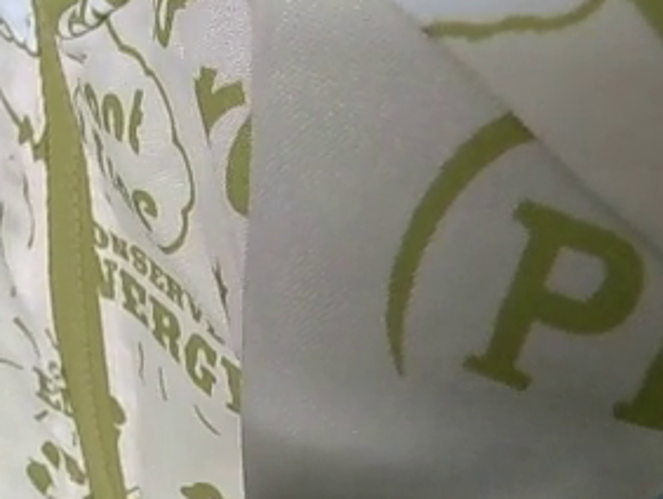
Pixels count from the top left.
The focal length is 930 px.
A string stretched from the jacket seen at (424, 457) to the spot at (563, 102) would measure 2.8 cm.
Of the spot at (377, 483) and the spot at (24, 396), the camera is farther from the spot at (24, 396).
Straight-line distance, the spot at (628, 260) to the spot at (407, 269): 1.6 cm.
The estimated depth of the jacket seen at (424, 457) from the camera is 6.9 cm.
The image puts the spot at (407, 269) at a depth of 6.6 cm.
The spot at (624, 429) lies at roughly 6.9 cm from the camera.
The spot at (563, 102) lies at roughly 6.1 cm from the camera.
